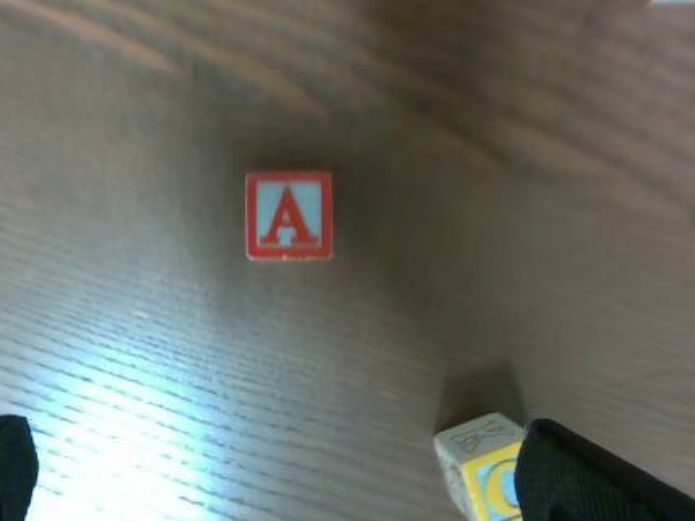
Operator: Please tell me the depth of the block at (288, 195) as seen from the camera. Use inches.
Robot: Its depth is about 7.2 in.
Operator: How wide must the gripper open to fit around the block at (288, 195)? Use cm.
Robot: 2.9 cm wide.
